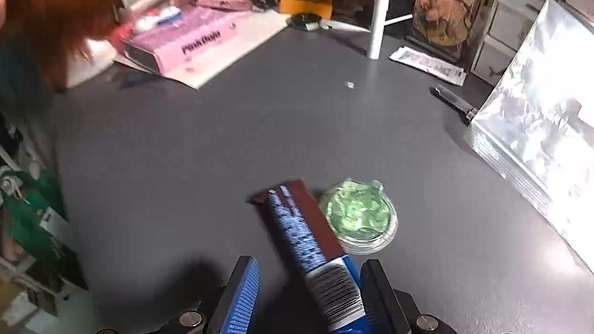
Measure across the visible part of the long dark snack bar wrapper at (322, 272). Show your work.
Real span ≈ 2.4 cm
Opposite edges: (305, 282), (350, 258)
Apparent span = √((350 − 305)² + (282 − 258)²) = 51 px
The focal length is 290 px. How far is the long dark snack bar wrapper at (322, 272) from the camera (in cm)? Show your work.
Depth = focal length × real span / apparent span = 290 × 2.4 / 51 = 13.6 cm
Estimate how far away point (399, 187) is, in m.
0.186
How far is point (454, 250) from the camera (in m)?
0.159
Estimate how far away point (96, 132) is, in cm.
22.0
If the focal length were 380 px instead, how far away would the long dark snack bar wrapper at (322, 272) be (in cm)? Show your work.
Depth = focal length × real span / apparent span = 380 × 2.4 / 51 = 17.9 cm
